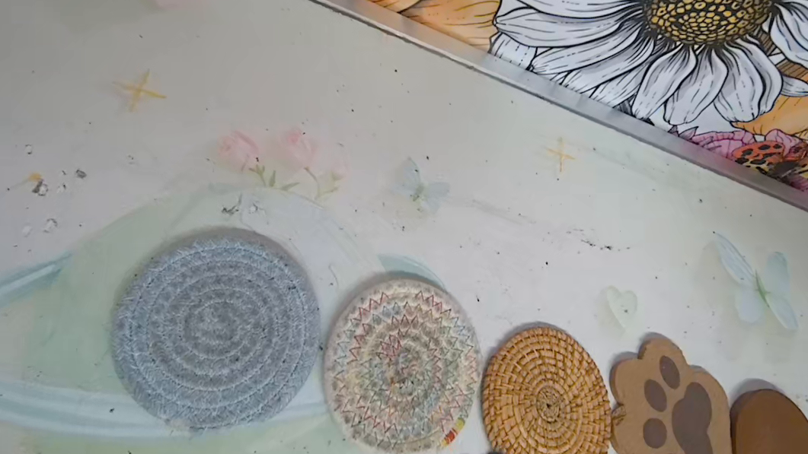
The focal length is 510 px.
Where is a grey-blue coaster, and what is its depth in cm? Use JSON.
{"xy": [217, 318], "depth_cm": 30.0}
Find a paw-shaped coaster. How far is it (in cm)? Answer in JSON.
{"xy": [669, 426], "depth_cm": 40.5}
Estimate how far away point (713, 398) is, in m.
0.436
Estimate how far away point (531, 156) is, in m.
0.460
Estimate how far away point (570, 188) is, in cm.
46.6
